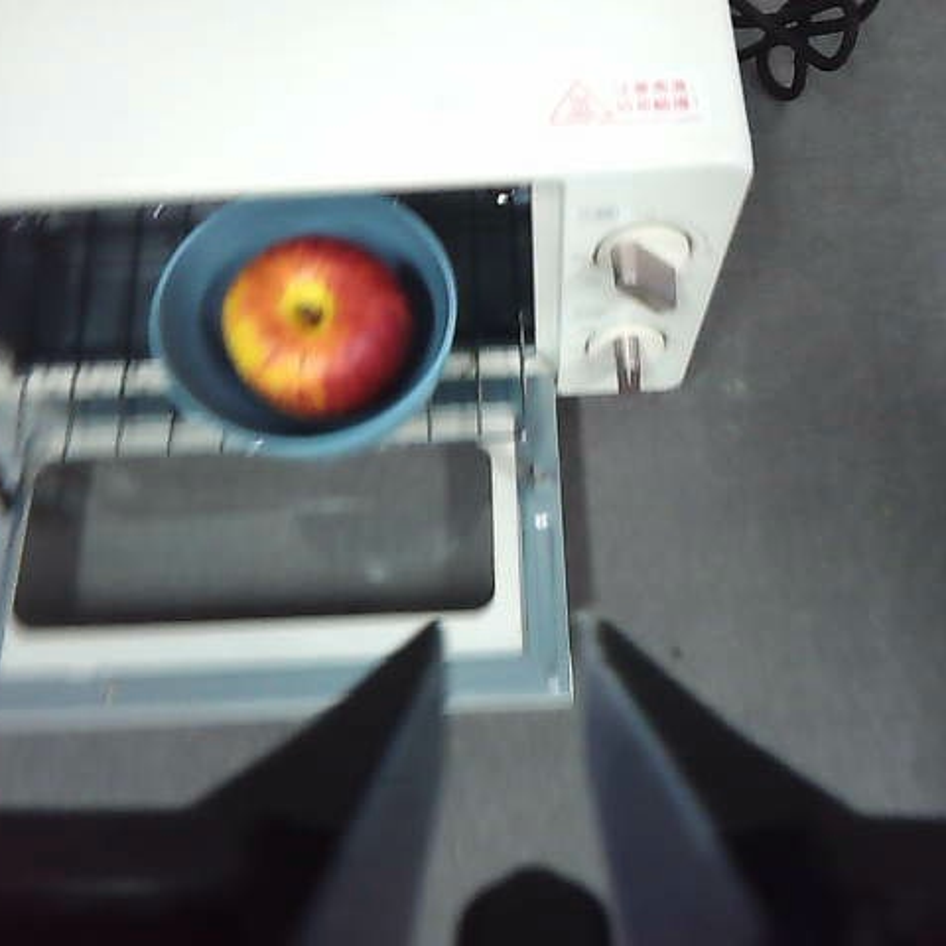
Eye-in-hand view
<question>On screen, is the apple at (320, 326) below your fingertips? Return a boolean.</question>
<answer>False</answer>
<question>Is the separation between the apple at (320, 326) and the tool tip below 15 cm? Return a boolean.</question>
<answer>False</answer>
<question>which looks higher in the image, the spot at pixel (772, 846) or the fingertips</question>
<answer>The fingertips</answer>
